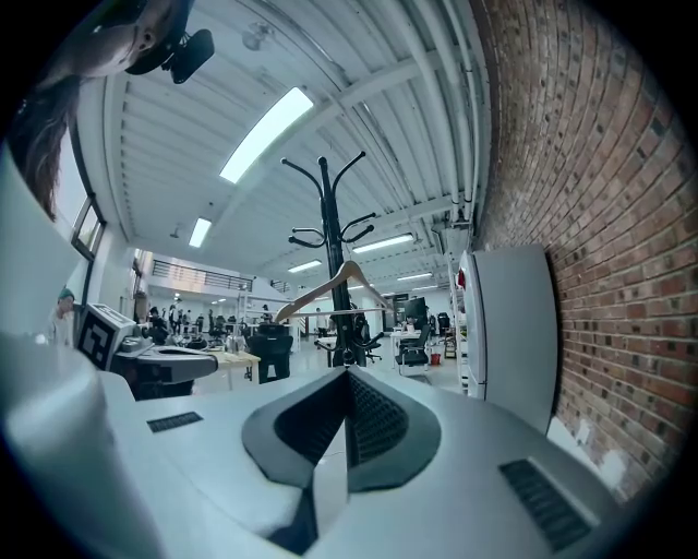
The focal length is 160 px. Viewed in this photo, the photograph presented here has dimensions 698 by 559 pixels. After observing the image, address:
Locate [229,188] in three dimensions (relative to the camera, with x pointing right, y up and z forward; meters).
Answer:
(-1.632, 1.248, 1.759)

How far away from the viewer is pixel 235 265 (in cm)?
364.3

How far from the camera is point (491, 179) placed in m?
1.316

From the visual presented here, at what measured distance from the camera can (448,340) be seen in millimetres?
3776

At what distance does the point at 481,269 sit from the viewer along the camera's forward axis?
86.4 cm

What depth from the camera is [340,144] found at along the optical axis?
1.473 m

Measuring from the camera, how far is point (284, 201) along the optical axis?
7.417 feet

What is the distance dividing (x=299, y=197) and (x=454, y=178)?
2034mm

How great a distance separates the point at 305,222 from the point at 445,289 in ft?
13.550

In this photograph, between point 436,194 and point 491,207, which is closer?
point 491,207

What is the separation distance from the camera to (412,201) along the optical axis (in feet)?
7.987

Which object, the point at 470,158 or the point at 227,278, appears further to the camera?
the point at 227,278

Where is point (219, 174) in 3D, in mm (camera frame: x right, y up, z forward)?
(-1305, 1064, 1215)

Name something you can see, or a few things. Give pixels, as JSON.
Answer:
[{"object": "hanger", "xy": [339, 287]}]

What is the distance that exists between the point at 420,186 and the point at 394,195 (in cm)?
41.7

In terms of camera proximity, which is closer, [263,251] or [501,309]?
[501,309]

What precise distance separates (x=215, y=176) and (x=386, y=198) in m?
2.407

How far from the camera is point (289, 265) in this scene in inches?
148.96
